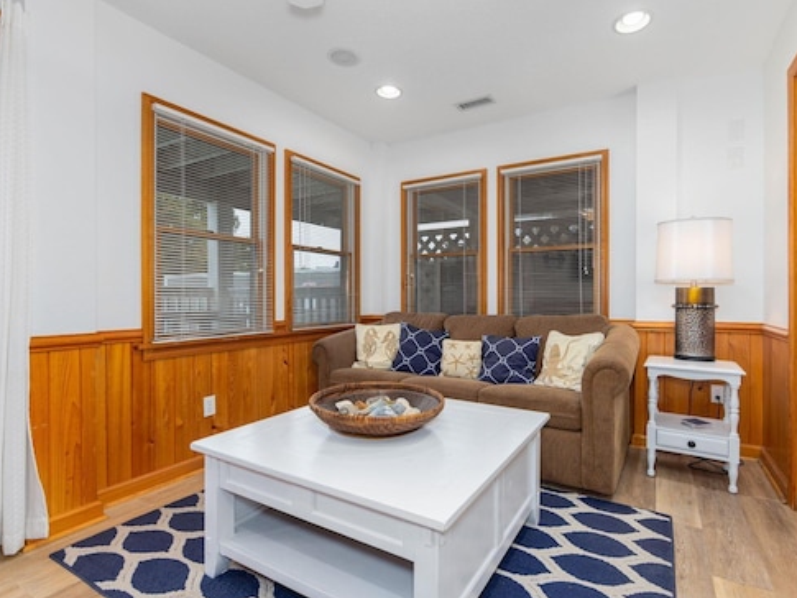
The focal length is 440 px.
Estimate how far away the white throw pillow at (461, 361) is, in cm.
318.1
